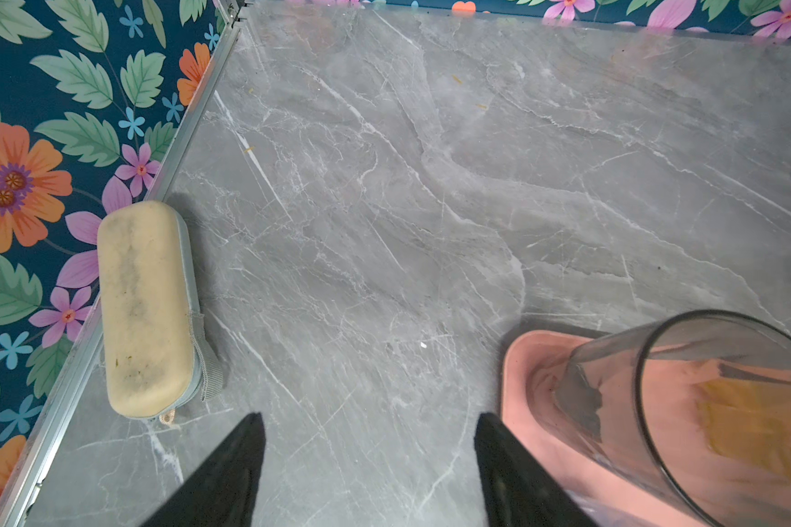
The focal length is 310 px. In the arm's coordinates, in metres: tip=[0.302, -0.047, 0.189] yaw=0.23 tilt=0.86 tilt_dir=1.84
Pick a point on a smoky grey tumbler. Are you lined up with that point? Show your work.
Smoky grey tumbler: at (709, 407)
Going straight down, the gripper lands at: (379, 408)
Error right in the picture ≈ 0.192 m
Error up in the picture ≈ 0.002 m
Picture right, in the arm's axes = (cos(yaw), sin(yaw)) = (cos(0.23), sin(0.23)) = (0.974, 0.228)
Picture up, in the arm's axes = (-sin(yaw), cos(yaw)) = (-0.228, 0.974)
Move = error right × picture right + error up × picture up = 0.192 × (0.974, 0.228) + 0.002 × (-0.228, 0.974) = (0.187, 0.046) m
Goal = tip + move = (0.302, -0.047) + (0.187, 0.046) = (0.489, -0.001) m
Length of the move = √(0.187² + 0.046²) = 0.193 m
Lined up (within 0.02 m)? 0.193 ≥ 0.02, so no
